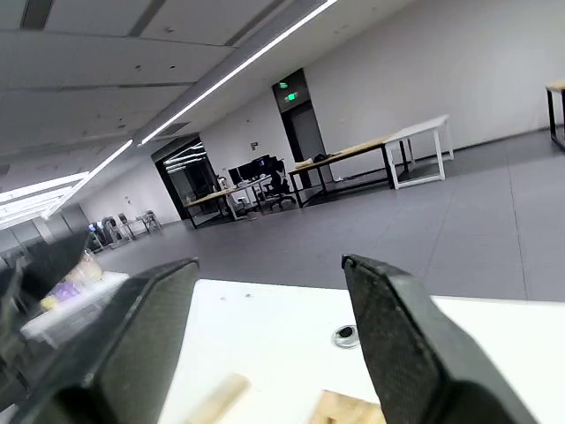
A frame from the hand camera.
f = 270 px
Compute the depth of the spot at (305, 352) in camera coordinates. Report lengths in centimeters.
41.2
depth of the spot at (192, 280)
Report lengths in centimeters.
9.6
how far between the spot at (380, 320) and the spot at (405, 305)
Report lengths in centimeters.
1.1
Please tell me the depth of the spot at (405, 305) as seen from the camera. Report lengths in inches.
2.5
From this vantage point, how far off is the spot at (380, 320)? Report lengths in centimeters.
7.1
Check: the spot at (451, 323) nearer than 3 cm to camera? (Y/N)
N
